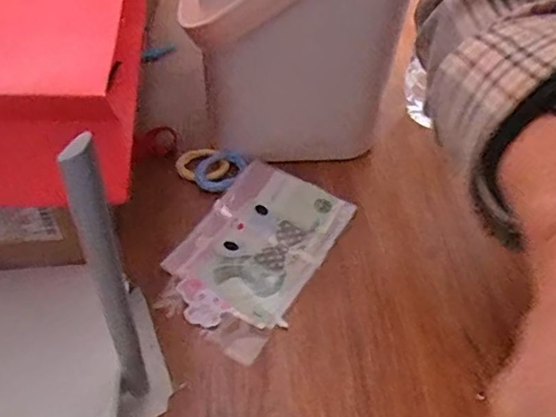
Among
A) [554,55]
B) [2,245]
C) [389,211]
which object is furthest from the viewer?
[389,211]

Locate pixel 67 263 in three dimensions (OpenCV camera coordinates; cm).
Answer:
(-14.7, 3.8, 37.2)

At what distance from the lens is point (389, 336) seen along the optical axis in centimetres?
36.9

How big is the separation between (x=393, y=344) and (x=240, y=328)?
10.1 centimetres

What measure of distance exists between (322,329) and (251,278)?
62 millimetres

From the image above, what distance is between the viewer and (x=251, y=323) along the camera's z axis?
36.9 centimetres

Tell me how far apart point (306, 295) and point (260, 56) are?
173 millimetres

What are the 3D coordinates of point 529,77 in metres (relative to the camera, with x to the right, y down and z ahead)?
(0.090, -0.047, 0.205)

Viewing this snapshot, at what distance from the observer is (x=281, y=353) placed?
0.356 m

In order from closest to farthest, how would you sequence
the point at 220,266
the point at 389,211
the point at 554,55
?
the point at 554,55 → the point at 220,266 → the point at 389,211

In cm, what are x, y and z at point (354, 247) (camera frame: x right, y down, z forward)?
(5.7, 2.9, 41.6)

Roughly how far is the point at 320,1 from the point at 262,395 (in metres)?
0.253

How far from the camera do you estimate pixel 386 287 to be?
39.5 centimetres

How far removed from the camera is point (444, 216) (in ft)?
1.412

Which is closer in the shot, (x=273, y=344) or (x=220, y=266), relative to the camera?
(x=273, y=344)

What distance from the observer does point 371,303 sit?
1.263 feet

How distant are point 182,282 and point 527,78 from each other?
255mm

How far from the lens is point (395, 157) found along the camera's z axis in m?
0.467

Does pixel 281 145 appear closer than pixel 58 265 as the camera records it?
No

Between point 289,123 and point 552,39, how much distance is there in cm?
26.1

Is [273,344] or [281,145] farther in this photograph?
[281,145]

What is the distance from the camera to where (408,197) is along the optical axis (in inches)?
17.45

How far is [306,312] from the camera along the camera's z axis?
14.78 inches
